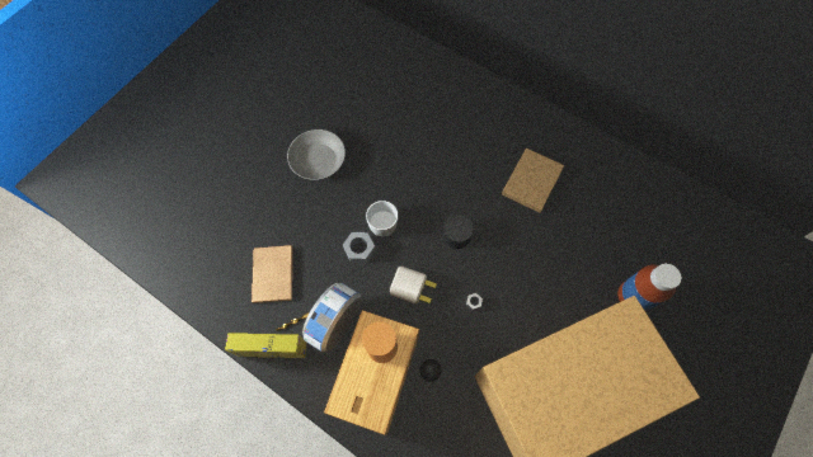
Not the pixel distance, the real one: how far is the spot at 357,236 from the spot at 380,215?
5.3 cm
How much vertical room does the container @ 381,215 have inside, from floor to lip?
2.8 cm
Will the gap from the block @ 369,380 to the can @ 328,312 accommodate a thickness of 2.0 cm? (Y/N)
N
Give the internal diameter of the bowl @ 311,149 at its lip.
8.4 cm
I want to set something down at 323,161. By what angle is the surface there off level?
0°
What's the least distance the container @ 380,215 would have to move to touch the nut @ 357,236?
0.8 cm
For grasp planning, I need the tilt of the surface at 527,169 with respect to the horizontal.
0°
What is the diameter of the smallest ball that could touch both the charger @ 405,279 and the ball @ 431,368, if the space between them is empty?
7.3 cm
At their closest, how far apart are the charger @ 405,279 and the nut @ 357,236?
4.5 cm
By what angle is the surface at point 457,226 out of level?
0°
